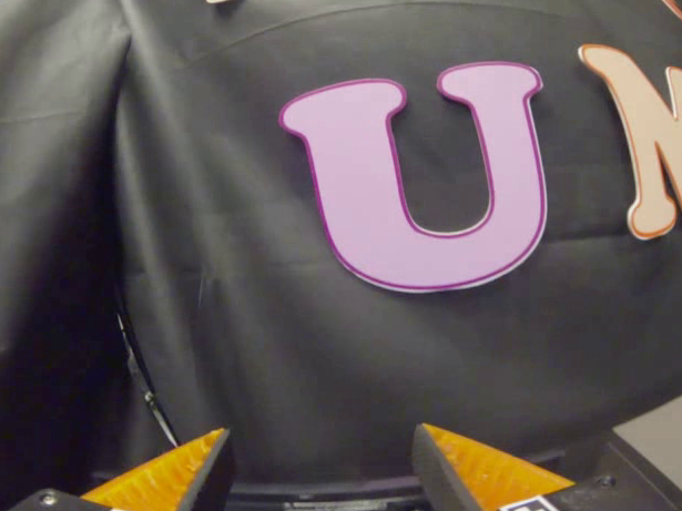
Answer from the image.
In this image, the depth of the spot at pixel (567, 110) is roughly 34.2 centimeters.
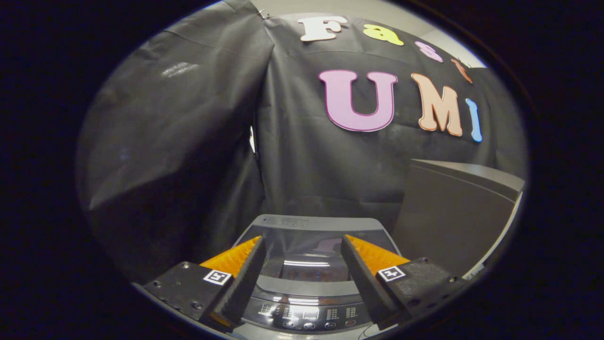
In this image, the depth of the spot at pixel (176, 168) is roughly 22.2 centimeters.
